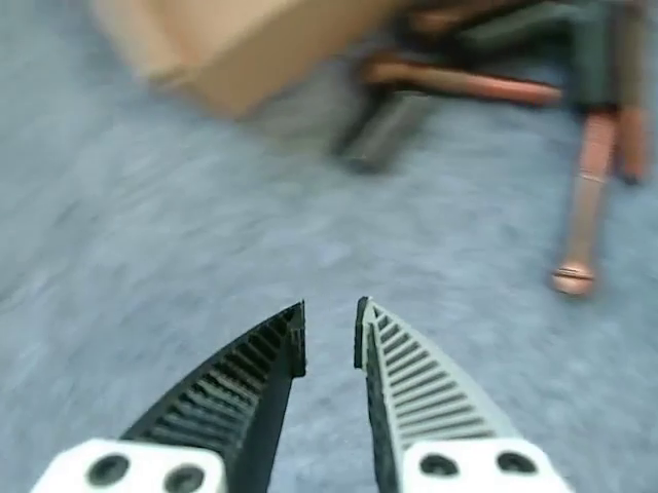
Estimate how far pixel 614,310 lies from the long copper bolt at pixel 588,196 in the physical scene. 4.7 cm
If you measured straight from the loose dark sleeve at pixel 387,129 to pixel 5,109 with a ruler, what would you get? 18.7 cm
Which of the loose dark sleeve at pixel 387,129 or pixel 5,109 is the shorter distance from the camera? the loose dark sleeve at pixel 387,129
